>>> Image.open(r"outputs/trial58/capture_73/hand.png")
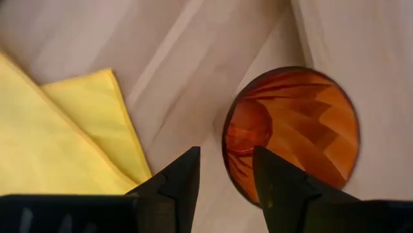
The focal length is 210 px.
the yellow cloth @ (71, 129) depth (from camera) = 20.3 centimeters
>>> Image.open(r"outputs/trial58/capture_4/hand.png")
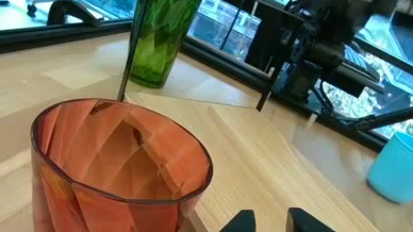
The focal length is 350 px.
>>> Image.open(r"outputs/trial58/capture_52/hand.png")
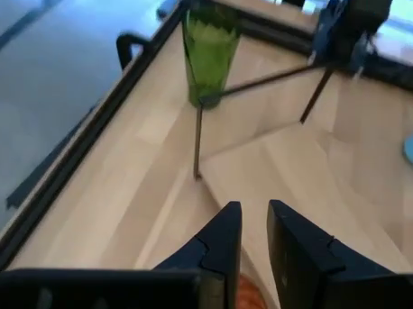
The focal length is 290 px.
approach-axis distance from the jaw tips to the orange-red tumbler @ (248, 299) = 13.3 centimeters
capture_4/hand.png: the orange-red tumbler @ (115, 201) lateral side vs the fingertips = left
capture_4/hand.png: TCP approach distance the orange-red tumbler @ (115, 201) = 2.2 centimeters
